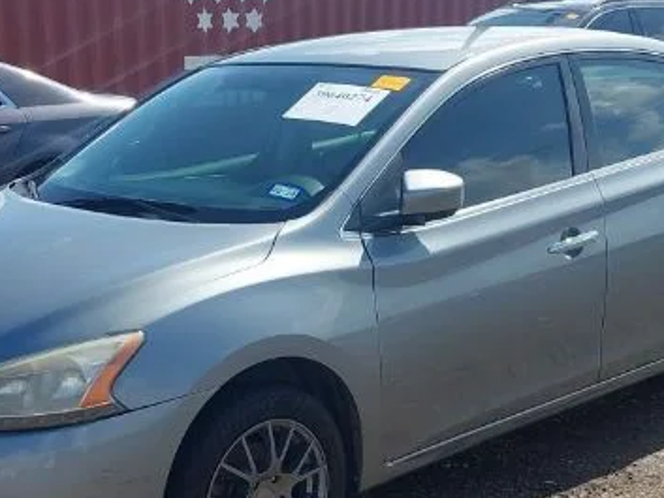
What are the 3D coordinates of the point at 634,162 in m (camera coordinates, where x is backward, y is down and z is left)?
(-5.31, -0.33, -1.17)

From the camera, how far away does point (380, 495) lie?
4.92 meters

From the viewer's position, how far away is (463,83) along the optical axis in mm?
4724

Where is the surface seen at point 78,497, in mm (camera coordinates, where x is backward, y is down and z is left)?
(-3449, 652, 667)

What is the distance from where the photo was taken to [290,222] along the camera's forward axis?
4144 mm

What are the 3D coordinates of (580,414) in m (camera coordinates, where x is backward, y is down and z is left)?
(-5.85, 0.72, -1.08)

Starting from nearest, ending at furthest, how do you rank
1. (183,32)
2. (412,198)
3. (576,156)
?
(412,198) → (576,156) → (183,32)

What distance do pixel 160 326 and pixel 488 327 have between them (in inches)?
52.7

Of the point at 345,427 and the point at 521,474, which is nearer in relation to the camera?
the point at 345,427

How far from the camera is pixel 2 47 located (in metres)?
12.4

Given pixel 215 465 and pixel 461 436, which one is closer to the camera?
pixel 215 465

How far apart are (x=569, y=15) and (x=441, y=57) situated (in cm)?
803

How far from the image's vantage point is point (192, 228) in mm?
4161

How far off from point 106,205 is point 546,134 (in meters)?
1.66

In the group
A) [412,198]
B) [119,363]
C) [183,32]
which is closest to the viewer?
[119,363]

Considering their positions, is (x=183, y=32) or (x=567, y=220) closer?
(x=567, y=220)

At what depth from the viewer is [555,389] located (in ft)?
16.0

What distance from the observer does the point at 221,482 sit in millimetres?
3772

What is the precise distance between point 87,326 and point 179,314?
0.26 meters

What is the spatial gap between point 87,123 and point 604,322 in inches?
186

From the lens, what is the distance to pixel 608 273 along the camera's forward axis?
500cm

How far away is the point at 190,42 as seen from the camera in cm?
1404

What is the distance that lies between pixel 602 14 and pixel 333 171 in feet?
29.1
